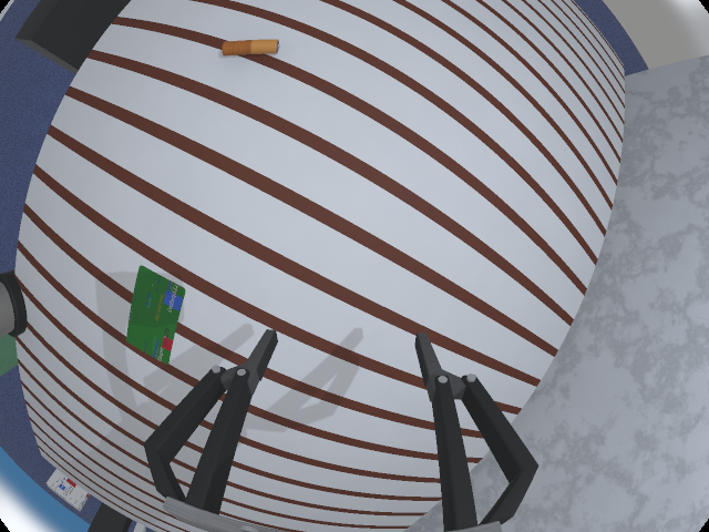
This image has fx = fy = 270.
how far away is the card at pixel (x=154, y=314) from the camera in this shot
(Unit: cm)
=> ~20.1 cm.
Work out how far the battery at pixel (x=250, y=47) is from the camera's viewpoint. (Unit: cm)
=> ~16.7 cm.
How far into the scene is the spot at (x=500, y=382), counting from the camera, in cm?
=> ~28.5 cm.
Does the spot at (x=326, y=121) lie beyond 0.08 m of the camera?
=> Yes.
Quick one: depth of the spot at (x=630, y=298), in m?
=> ~0.240 m.
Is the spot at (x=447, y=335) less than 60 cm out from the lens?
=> Yes.
